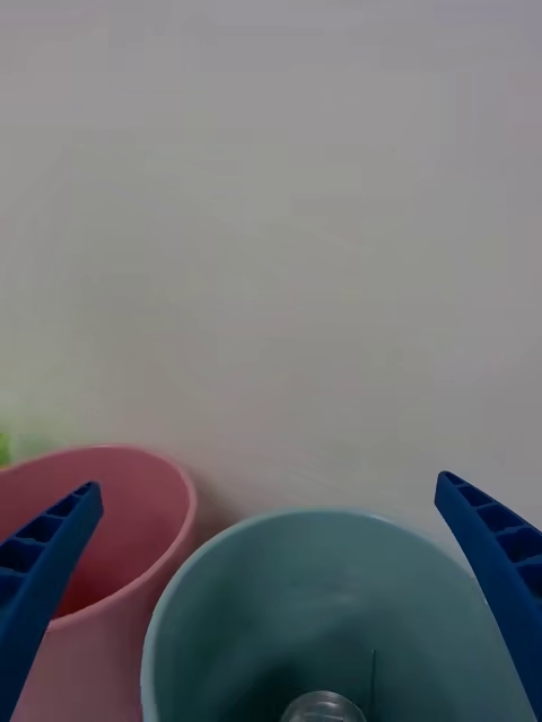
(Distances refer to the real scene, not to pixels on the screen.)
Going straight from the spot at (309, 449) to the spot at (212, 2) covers 278 millimetres.
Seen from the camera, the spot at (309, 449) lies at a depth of 303 millimetres.
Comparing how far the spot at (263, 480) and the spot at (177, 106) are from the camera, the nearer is the spot at (177, 106).
